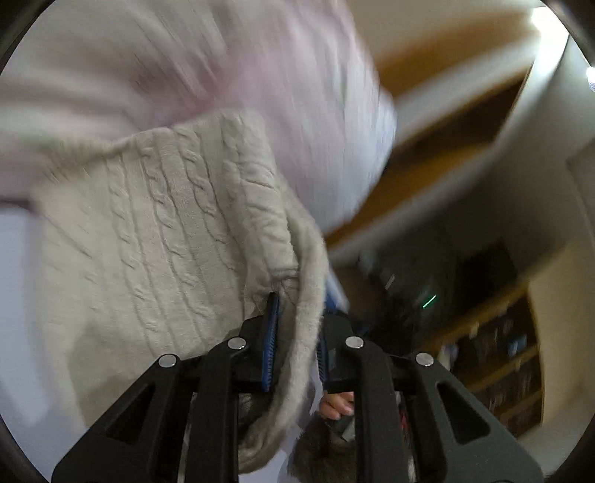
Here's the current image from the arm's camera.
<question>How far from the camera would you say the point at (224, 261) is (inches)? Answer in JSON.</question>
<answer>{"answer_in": 4.6}</answer>
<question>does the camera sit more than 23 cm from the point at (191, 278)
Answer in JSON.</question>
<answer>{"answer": false}</answer>
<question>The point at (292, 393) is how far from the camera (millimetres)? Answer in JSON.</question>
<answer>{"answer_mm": 75}</answer>
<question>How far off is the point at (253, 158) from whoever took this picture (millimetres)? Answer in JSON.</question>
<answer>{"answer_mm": 110}</answer>
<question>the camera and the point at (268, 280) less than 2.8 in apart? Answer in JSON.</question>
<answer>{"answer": false}</answer>
